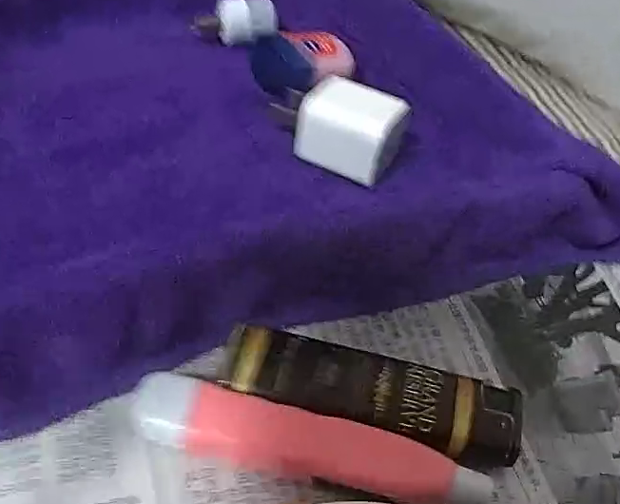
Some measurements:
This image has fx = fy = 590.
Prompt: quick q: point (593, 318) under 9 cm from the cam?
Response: No.

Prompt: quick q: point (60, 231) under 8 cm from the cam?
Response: No.

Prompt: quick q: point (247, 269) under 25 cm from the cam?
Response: Yes.

